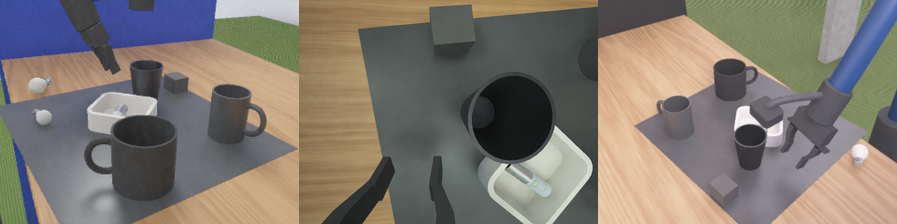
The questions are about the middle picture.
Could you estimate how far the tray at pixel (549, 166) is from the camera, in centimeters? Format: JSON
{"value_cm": 19.9}
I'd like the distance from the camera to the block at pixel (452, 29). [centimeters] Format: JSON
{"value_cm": 14.2}
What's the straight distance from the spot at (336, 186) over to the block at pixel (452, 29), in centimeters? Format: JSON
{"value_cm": 23.8}
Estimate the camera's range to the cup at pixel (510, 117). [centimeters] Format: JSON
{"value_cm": 15.4}
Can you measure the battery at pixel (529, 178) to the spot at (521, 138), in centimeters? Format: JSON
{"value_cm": 8.6}
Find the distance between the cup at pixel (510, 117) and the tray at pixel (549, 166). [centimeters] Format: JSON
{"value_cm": 11.8}
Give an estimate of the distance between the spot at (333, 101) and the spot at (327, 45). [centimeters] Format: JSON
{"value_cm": 6.7}
